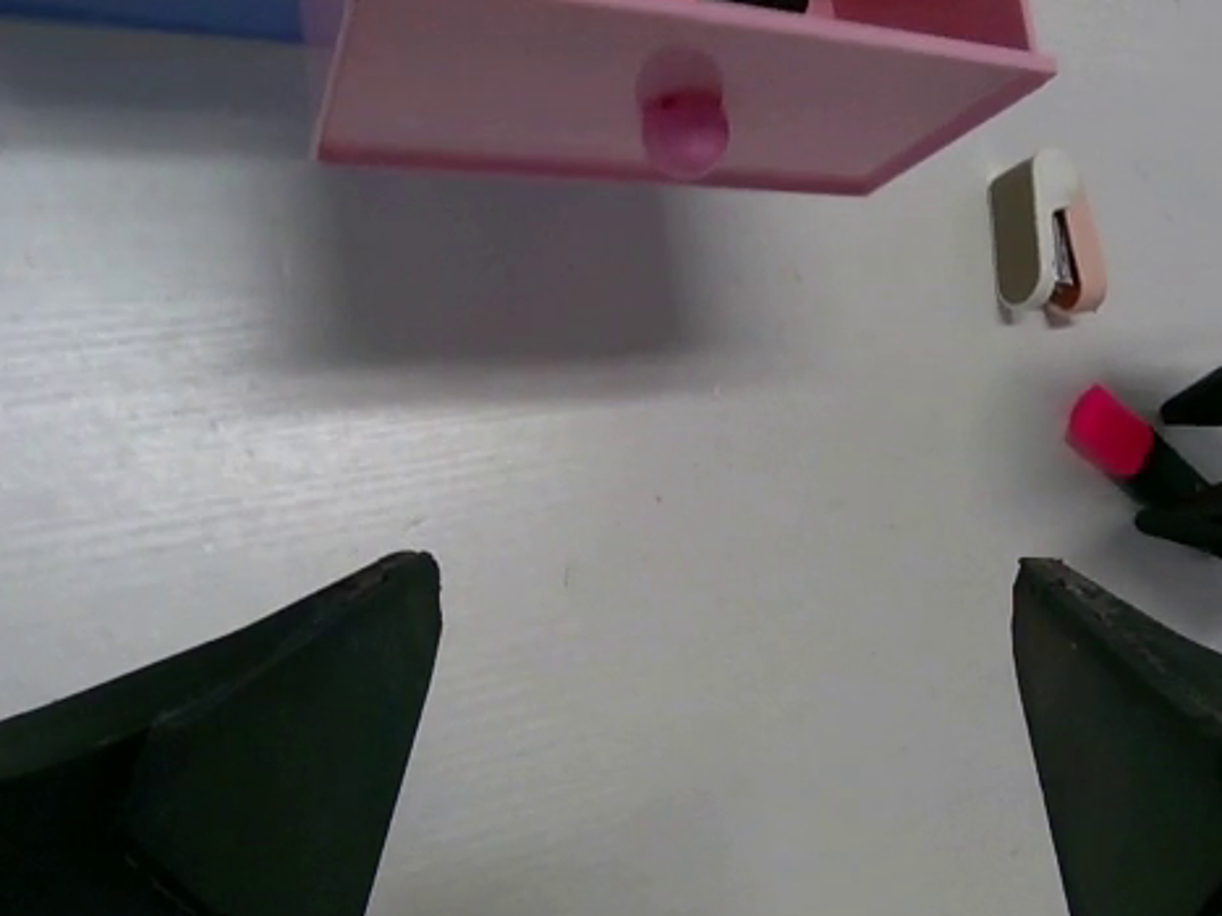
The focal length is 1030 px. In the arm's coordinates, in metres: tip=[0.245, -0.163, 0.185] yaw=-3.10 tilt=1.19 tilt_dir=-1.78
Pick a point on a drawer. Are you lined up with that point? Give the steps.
Drawer: pixel (467, 61)
Going straight down, the gripper lands at: (429, 641)
Gap right in the image ~ -0.033 m, after correcting for the viewing angle (in raw pixels, the point is right of the landing spot)
Gap up in the image ~ 0.098 m
Image right, in the arm's axes = (cos(yaw), sin(yaw)) = (cos(-3.10), sin(-3.10)) = (-0.999, -0.042)
Image up, in the arm's axes = (-sin(yaw), cos(yaw)) = (0.042, -0.999)
Move = gap right * image right + gap up * image up = -0.033 * (-0.999, -0.042) + 0.098 * (0.042, -0.999) = (0.037, -0.097) m
New position = tip + move = (0.245, -0.163) + (0.037, -0.097) = (0.282, -0.260) m
Length of the move = sqrt(0.037**2 + (-0.097)**2) = 0.104 m
Lined up (within 0.02 m)? 0.104 >= 0.02, so no
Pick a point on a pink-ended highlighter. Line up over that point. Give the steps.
Pink-ended highlighter: pixel (1110, 438)
Going straight down, the gripper lands at: (429, 641)
Gap right in the image ~ 0.266 m
Gap up in the image ~ 0.092 m
Image right, in the arm's axes = (cos(yaw), sin(yaw)) = (cos(-3.10), sin(-3.10)) = (-0.999, -0.042)
Image up, in the arm's axes = (-sin(yaw), cos(yaw)) = (0.042, -0.999)
Move = gap right * image right + gap up * image up = 0.266 * (-0.999, -0.042) + 0.092 * (0.042, -0.999) = (-0.262, -0.103) m
New position = tip + move = (0.245, -0.163) + (-0.262, -0.103) = (-0.017, -0.266) m
Length of the move = sqrt((-0.262)**2 + (-0.103)**2) = 0.282 m
Lined up before moving (within 0.02 m)? 0.282 >= 0.02, so no
